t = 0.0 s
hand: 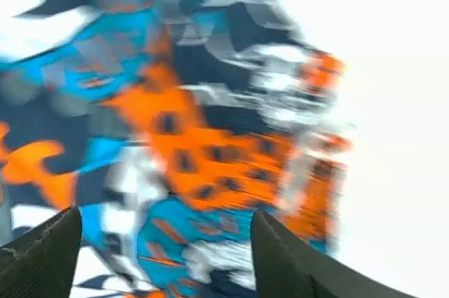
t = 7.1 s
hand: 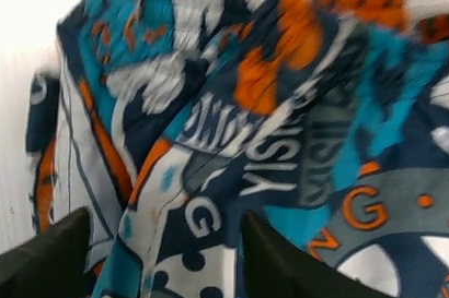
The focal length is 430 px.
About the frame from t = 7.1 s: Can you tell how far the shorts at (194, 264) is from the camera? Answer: approx. 180mm
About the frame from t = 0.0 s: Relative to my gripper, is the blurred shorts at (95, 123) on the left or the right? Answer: left
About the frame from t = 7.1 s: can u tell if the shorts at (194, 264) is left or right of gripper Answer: right
